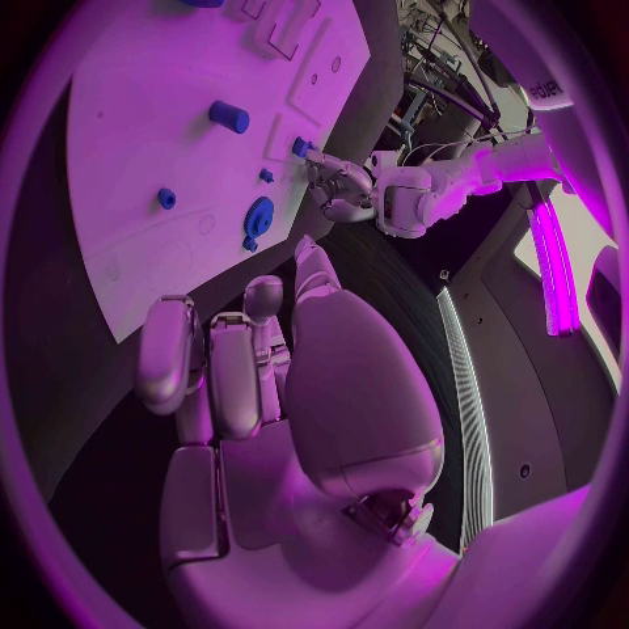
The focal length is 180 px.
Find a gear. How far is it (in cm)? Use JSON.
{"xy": [261, 214], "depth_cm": 25.6}
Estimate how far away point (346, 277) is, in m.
1.462
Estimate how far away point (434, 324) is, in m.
1.937
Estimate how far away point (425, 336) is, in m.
1.660
